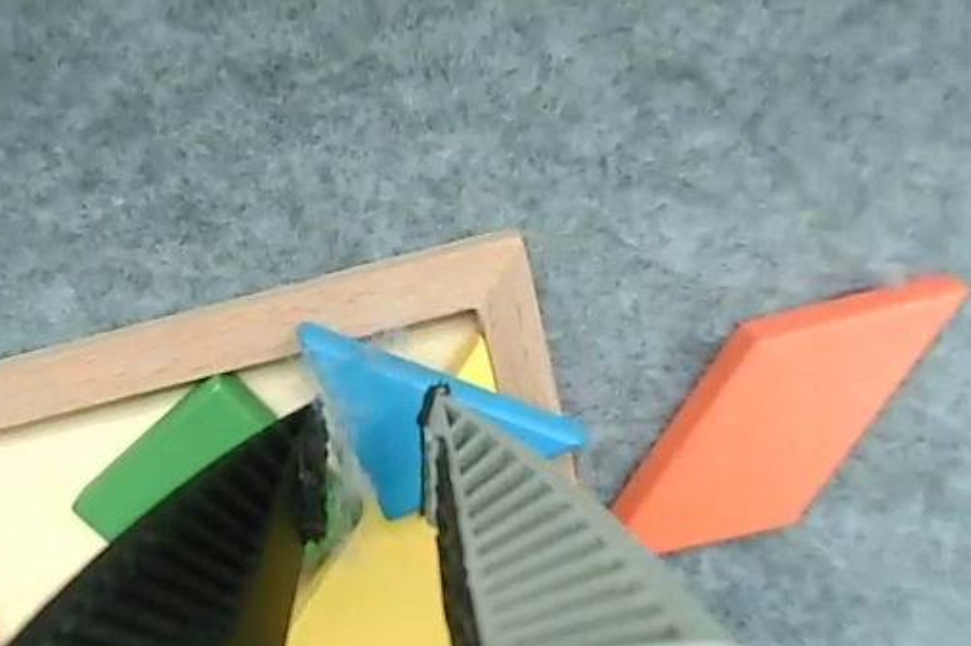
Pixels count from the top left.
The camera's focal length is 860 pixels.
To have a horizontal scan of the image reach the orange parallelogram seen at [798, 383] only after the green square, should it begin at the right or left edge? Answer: left
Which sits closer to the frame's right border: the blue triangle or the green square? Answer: the blue triangle
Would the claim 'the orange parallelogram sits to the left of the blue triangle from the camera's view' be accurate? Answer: no
